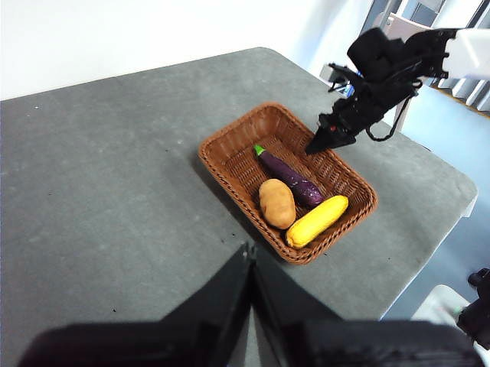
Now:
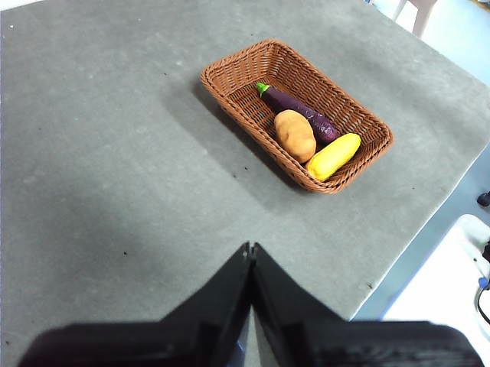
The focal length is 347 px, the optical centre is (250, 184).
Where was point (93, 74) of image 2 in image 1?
[102, 149]
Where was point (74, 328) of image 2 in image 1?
on the gripper
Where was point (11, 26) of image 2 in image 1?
[36, 107]
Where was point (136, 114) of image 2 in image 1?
[137, 184]
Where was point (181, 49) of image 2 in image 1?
[182, 130]
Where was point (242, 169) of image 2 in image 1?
[230, 235]
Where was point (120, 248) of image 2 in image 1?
[110, 306]
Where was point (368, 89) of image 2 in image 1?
hidden
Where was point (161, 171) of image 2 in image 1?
[155, 235]
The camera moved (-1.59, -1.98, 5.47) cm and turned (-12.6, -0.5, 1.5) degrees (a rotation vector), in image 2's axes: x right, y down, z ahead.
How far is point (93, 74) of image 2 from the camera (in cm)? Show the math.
In image 1: (102, 149)
Lens distortion: small
With the camera's turn undone = (102, 149) rotated by (12.6, 0.5, -1.5) degrees = (97, 73)
Shift in x = 97 - 93 = 4 px, too small to triangulate
Depth ~ 59.6 cm
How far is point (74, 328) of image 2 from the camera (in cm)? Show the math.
In image 1: it moves with the camera, so can't triangulate
Depth ~ 5.6 cm
